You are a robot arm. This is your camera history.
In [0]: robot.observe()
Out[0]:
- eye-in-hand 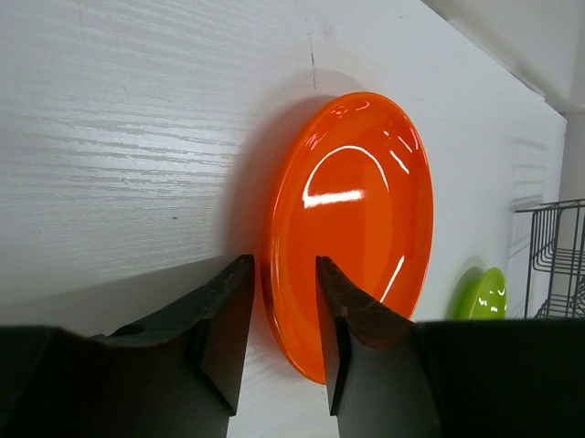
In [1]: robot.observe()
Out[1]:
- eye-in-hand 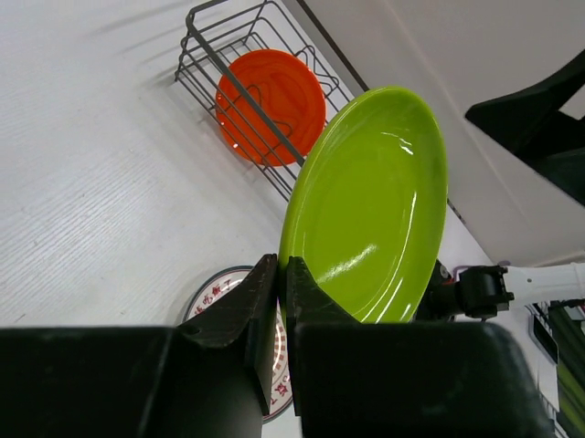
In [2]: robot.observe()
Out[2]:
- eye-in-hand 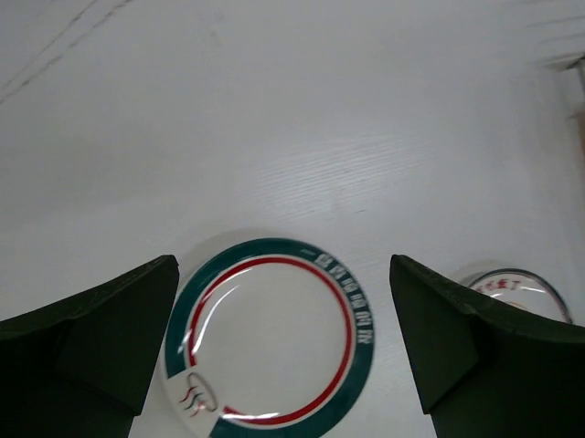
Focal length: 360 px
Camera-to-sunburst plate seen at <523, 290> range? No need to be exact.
~16 inches
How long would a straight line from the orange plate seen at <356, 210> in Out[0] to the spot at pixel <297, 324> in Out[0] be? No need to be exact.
~3 inches
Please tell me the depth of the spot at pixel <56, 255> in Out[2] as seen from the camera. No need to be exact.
~12 inches
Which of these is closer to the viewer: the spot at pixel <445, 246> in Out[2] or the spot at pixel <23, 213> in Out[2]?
the spot at pixel <23, 213> in Out[2]
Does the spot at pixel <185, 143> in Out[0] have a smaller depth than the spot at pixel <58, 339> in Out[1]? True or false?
false
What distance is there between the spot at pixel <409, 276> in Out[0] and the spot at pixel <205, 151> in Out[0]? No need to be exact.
~6 inches
